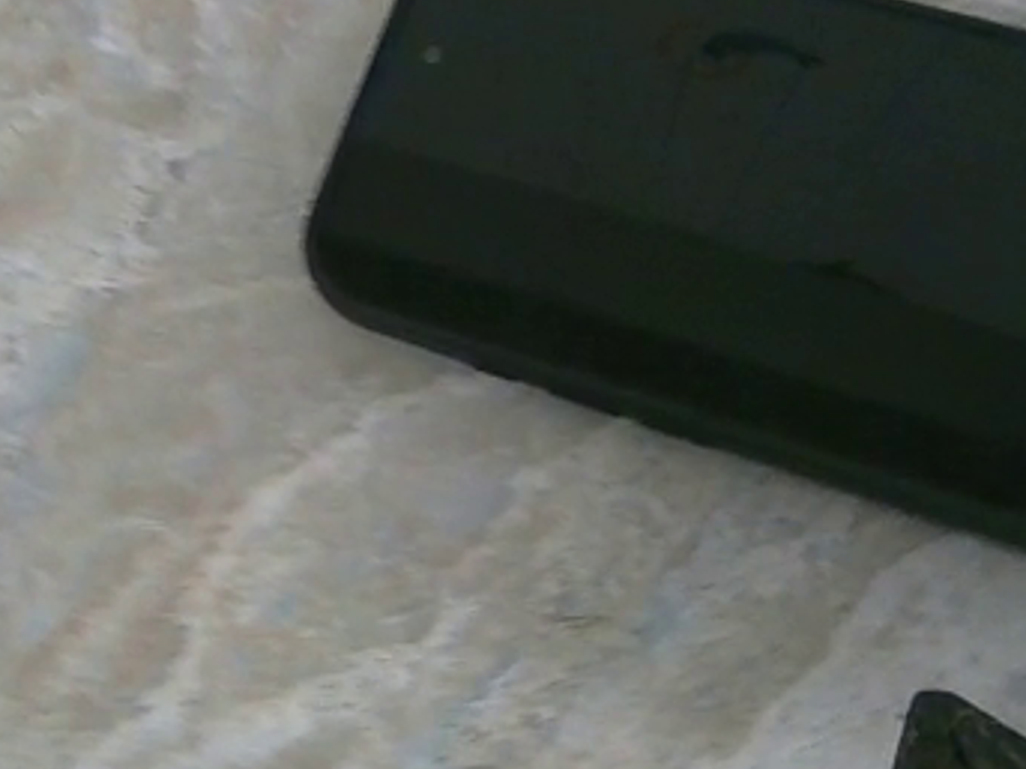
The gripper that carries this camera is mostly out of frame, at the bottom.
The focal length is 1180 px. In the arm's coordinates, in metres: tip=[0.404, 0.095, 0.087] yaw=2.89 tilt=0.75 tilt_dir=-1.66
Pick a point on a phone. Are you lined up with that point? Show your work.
Phone: at (988, 276)
Where the gripper would land, going straight down: (498, 722)
Error right in the picture: about 0.072 m
Error up in the picture: about 0.060 m
Picture right, in the arm's axes = (cos(yaw), sin(yaw)) = (cos(2.89), sin(2.89)) = (-0.969, 0.249)
Picture up, in the arm's axes = (-sin(yaw), cos(yaw)) = (-0.249, -0.969)
Move = error right * picture right + error up * picture up = 0.072 * (-0.969, 0.249) + 0.060 * (-0.249, -0.969) = (-0.085, -0.040) m
New position = tip + move = (0.404, 0.095) + (-0.085, -0.040) = (0.319, 0.055) m
Distance to move = sqrt((-0.085)^2 + (-0.040)^2) = 0.094 m
Lined up (within 0.02 m)? 0.094 >= 0.02, so no
